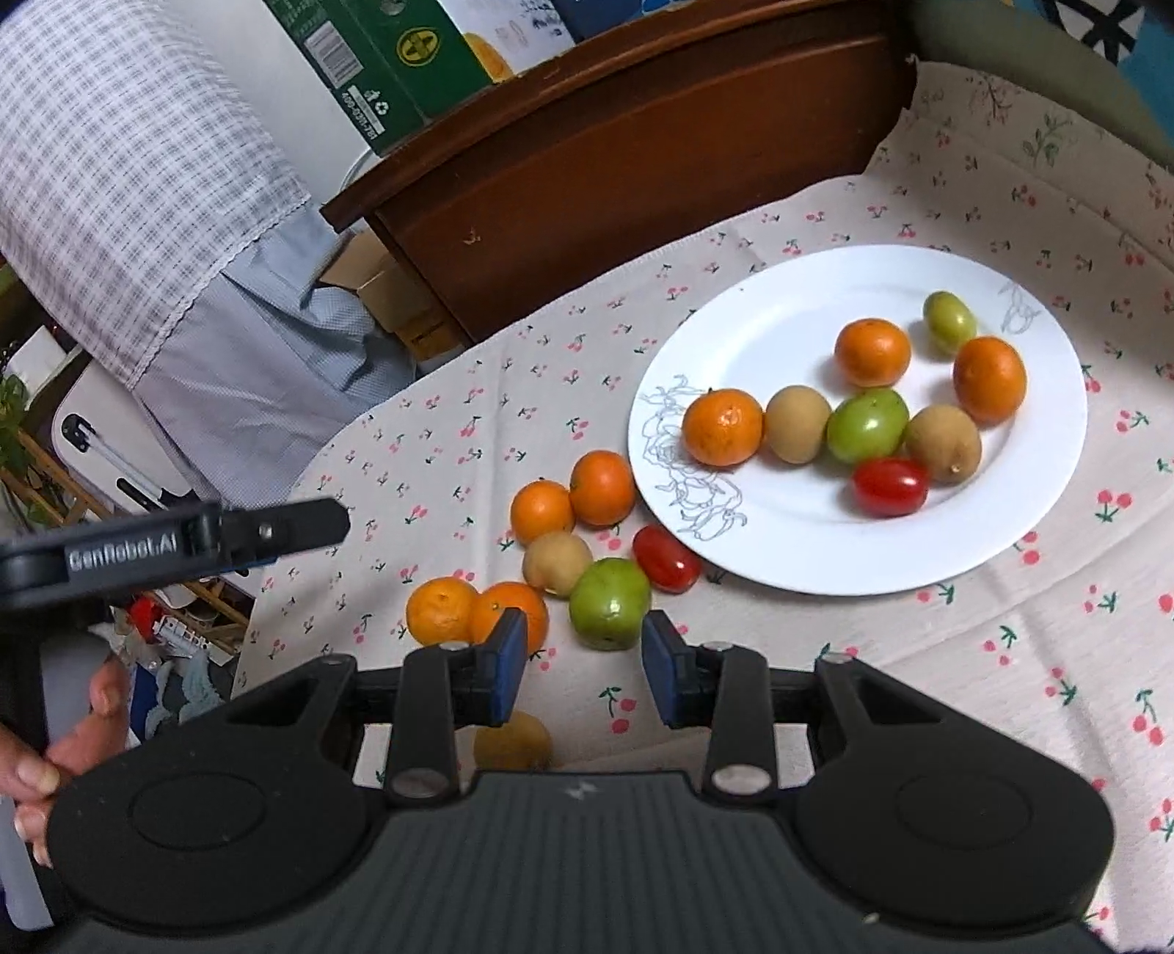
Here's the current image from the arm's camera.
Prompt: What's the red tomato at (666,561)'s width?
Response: 0.7 in

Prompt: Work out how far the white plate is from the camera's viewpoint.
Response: 7.3 in

